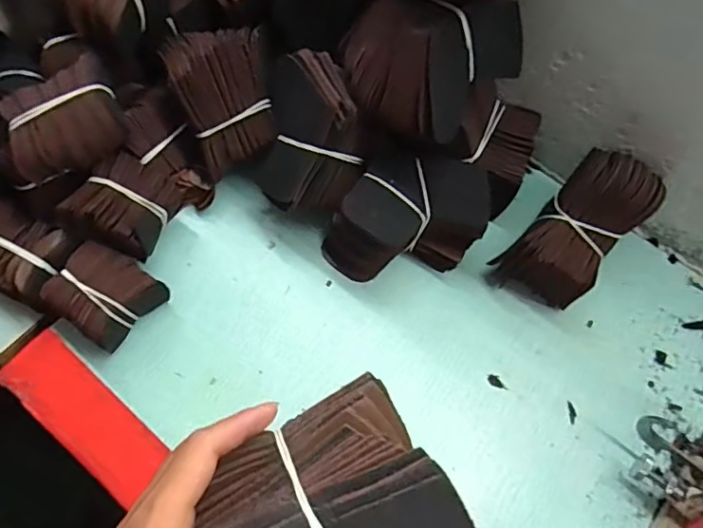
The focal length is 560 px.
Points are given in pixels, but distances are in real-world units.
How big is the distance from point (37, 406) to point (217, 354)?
17.2 cm

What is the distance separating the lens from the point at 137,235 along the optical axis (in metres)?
0.514

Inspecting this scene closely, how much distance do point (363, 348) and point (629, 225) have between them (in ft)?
0.879

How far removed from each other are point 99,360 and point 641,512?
50.7 centimetres

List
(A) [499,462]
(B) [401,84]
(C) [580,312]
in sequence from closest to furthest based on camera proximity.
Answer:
(B) [401,84]
(A) [499,462]
(C) [580,312]

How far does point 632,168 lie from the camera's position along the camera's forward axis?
1.736 feet

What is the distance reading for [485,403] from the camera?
539mm

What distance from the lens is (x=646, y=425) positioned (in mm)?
499

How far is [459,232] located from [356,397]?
29.2 centimetres

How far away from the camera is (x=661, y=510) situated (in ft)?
1.655

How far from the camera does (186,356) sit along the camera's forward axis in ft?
1.750

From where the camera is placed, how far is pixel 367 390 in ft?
0.985

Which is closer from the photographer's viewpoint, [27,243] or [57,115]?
[57,115]

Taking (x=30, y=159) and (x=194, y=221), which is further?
(x=194, y=221)

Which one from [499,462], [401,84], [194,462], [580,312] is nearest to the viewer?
[194,462]

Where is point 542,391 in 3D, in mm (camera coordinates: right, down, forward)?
(180, 121, 547)

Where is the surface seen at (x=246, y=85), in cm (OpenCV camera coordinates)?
(-10.2, -17.2, 54.0)

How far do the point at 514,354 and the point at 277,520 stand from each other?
382 mm

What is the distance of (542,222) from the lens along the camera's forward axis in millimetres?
549

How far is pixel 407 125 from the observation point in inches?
18.58

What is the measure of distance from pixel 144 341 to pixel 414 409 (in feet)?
0.868

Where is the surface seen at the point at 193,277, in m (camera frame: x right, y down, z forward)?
(-0.161, 0.014, 0.564)

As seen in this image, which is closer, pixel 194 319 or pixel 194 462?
pixel 194 462
